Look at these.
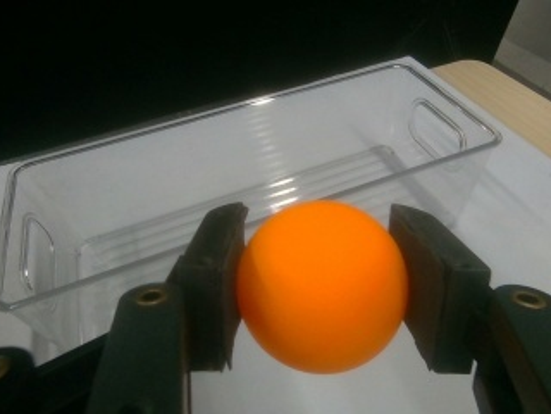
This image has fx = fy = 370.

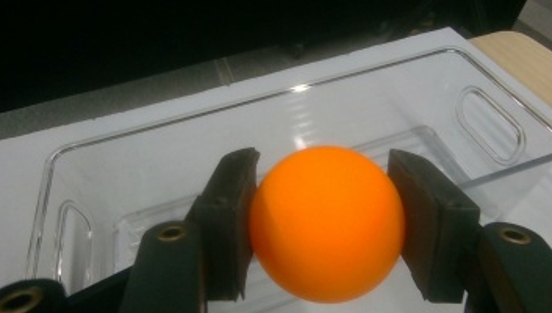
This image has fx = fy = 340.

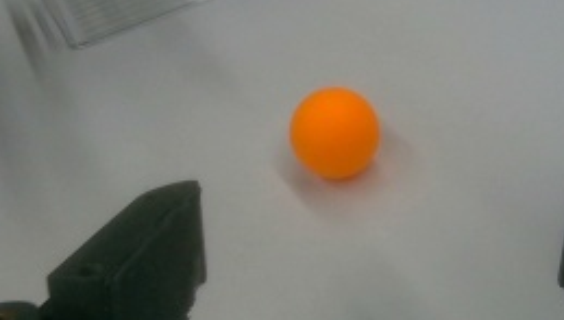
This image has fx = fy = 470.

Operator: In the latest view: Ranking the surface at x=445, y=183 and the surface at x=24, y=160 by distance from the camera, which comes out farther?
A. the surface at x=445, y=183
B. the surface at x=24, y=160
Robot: B.
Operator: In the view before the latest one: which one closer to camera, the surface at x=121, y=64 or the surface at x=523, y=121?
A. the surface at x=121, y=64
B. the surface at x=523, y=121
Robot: B.
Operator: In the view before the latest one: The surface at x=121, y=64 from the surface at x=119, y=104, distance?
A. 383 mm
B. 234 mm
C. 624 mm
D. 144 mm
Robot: B.
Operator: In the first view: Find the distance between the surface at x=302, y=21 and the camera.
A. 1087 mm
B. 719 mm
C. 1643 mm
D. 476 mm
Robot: A.
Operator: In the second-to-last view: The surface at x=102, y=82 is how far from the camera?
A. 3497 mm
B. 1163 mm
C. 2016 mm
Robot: B.
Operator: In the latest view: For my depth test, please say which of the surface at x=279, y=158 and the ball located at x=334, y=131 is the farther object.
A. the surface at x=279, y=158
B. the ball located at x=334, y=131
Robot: A.
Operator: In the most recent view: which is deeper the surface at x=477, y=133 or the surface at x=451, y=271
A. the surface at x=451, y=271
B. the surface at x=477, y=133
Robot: B.
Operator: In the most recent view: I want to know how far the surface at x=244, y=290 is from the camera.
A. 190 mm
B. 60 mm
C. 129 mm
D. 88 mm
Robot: A.
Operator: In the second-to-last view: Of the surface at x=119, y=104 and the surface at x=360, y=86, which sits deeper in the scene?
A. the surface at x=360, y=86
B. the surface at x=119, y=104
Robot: B.
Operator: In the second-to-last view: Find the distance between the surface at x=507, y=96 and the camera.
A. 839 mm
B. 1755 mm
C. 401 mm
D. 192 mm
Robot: D.
